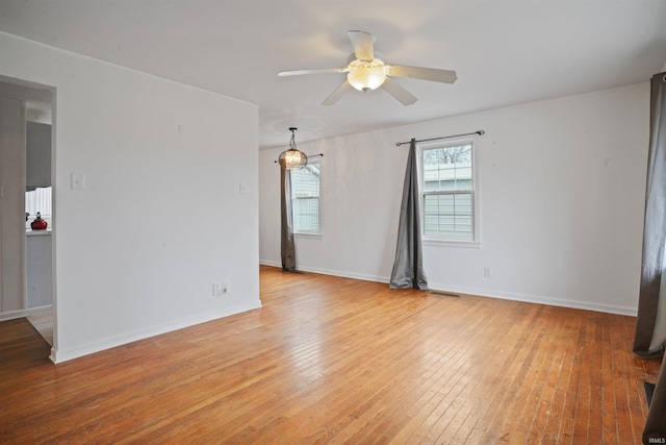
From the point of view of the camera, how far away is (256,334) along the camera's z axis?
11.0ft

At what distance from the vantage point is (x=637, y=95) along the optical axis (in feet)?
12.1

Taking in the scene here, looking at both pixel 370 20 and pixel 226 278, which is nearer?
pixel 370 20

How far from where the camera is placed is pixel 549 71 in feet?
10.9

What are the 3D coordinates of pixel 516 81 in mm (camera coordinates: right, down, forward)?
(1889, -1445, 3586)

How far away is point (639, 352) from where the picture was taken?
2797 mm

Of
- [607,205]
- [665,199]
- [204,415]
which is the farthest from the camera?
[607,205]

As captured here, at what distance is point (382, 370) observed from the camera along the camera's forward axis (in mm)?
2568

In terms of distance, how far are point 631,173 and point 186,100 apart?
4759mm

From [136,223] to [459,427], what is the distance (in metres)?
3.03

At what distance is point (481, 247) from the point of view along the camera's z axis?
475cm

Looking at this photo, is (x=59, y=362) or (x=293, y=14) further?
(x=59, y=362)

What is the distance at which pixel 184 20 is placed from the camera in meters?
2.35

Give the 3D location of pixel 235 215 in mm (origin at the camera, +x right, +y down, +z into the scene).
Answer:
(-1125, -84, 4031)

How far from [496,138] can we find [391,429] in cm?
396

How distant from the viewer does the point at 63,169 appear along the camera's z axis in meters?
2.77

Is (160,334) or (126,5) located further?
(160,334)

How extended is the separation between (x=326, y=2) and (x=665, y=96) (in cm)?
284

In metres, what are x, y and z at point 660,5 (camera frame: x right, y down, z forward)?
(2.09, -1.38, 2.23)

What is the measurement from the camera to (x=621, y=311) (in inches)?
151

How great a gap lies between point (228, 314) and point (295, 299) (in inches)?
38.6

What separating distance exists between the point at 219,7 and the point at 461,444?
2866 mm

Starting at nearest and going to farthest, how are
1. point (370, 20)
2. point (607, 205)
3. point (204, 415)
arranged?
point (204, 415) < point (370, 20) < point (607, 205)
